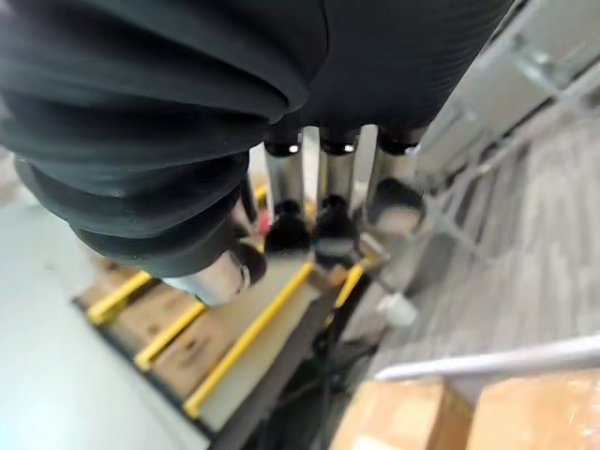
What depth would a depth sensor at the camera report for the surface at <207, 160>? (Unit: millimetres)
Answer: 69
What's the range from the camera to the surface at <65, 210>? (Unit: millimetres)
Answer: 62
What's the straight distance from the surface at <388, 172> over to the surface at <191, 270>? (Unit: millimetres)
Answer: 77
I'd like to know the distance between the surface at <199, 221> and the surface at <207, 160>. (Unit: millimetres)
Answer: 18
